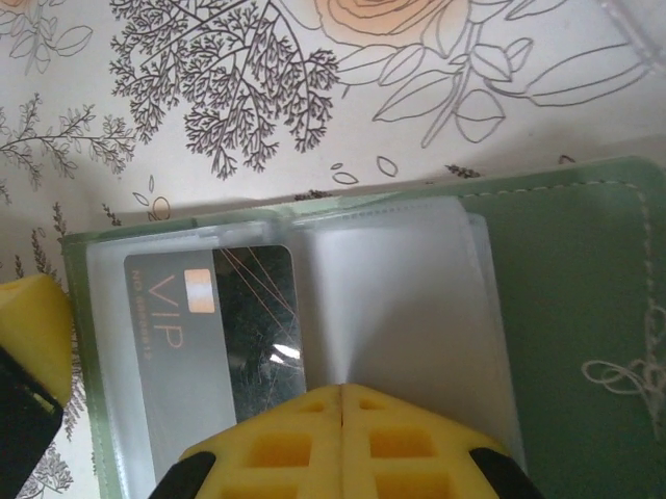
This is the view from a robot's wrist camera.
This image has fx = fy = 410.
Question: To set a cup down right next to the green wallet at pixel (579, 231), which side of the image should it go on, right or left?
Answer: Right.

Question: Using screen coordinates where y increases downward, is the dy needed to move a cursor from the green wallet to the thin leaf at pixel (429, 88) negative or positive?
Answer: Negative.

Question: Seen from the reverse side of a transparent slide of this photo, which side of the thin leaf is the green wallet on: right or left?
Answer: Left.

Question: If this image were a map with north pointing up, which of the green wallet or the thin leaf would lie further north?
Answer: The thin leaf.

